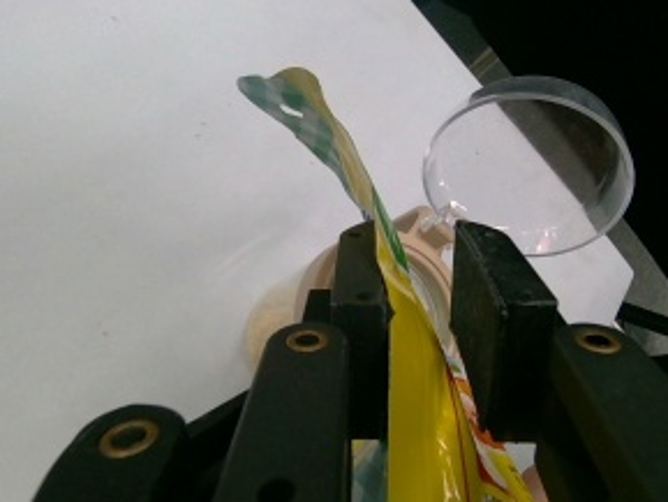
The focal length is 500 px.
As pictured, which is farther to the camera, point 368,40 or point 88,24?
point 368,40

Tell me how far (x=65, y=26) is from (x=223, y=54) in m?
0.09

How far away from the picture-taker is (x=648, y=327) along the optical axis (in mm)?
1290

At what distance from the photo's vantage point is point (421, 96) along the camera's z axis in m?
0.39

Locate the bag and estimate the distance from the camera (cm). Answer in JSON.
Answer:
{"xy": [424, 440], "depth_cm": 7.5}

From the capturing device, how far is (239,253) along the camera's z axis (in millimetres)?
290

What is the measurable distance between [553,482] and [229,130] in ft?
0.91

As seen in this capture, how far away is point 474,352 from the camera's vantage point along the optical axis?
0.284 feet

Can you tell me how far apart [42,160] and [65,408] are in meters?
0.12

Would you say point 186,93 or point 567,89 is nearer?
point 567,89

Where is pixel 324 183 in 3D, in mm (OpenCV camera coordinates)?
(-5, -43, 327)

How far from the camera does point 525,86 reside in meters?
0.17

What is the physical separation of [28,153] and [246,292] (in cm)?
12.7

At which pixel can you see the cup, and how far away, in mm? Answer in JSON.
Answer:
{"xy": [535, 163], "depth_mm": 203}

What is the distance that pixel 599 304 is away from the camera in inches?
16.20

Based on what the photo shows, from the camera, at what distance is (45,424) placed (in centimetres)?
22.9

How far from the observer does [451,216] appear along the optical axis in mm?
223

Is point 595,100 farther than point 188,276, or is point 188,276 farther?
point 188,276

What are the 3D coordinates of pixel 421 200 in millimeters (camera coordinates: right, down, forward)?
(64, -37, 360)
